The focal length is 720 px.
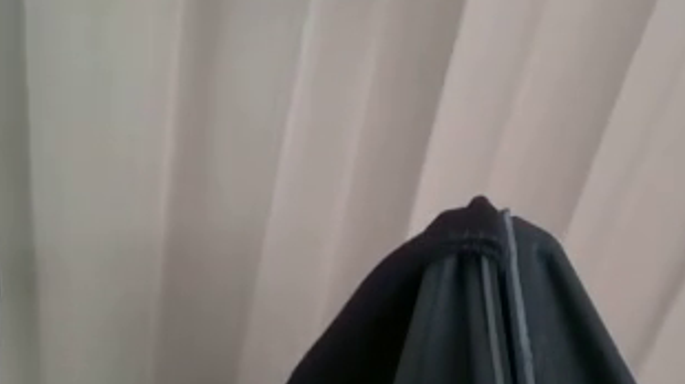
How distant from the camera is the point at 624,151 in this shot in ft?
2.510

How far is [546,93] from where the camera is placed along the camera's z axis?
0.736 metres

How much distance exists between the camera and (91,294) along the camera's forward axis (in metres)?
0.863

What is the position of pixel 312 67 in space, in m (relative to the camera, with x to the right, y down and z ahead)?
(-0.026, -0.122, 0.741)

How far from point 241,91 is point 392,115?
15.3 centimetres

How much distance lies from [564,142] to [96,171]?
495 millimetres

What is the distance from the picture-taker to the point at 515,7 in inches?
27.33

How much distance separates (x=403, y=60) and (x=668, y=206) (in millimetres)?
358

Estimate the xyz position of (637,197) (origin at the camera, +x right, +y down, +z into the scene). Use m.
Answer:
(0.341, 0.005, 0.794)

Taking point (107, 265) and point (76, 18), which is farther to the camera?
point (107, 265)

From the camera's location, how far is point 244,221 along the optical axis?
0.820 m

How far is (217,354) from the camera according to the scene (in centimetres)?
91.3

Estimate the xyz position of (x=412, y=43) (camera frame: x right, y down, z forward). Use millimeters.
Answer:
(71, -145, 721)

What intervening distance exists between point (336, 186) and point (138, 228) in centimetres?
23.8

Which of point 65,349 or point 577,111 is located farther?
point 65,349

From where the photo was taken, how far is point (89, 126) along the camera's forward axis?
76.2cm

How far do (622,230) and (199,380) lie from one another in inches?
22.48

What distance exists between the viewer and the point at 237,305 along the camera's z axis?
0.867m

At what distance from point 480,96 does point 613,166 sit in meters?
0.177

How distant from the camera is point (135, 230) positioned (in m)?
0.861
